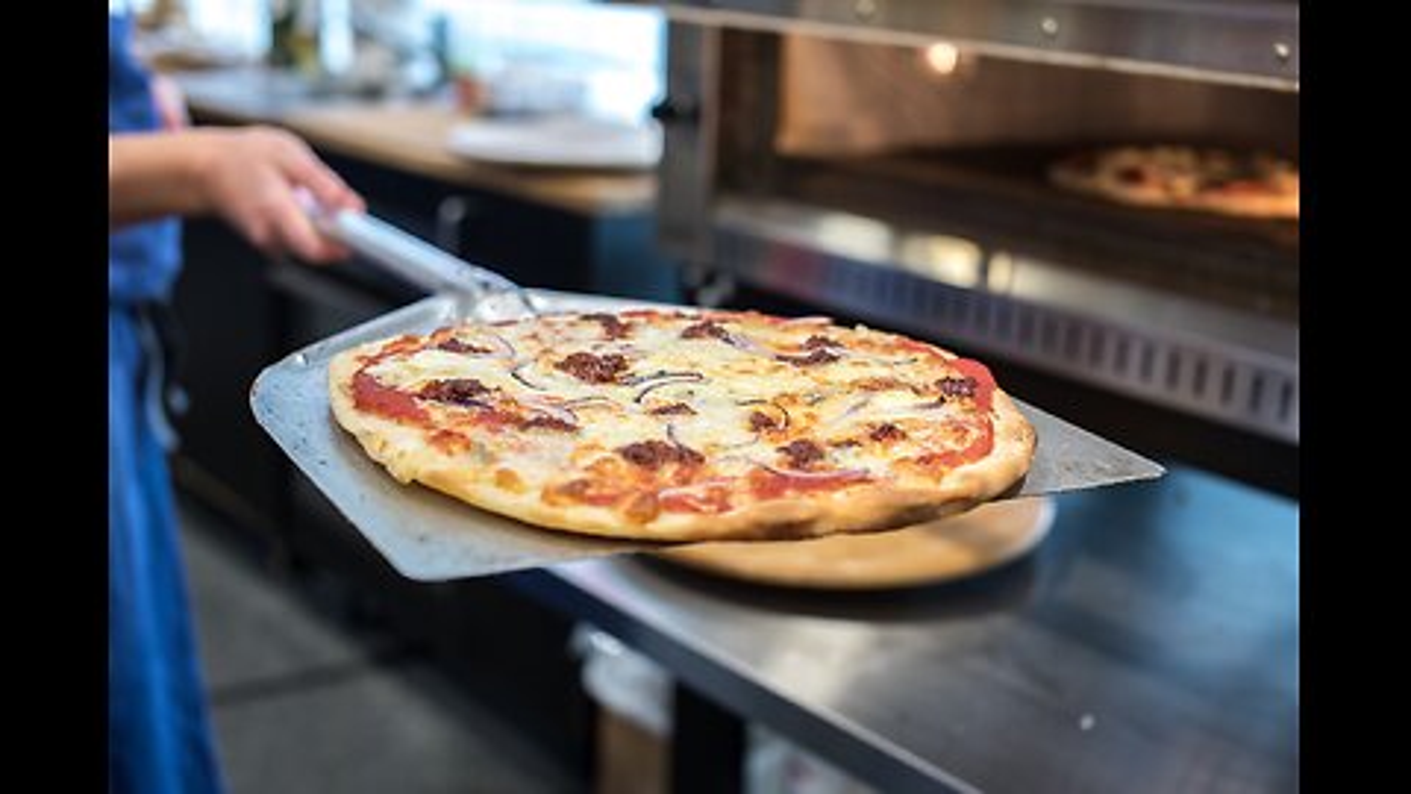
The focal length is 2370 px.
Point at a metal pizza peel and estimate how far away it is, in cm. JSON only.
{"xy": [454, 521], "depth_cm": 104.8}
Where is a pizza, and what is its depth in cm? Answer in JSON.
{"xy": [683, 421], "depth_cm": 114.6}
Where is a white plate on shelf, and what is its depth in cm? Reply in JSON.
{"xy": [557, 142], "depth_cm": 278.9}
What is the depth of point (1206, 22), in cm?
146.0
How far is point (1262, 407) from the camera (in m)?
1.55
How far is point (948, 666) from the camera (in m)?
1.55
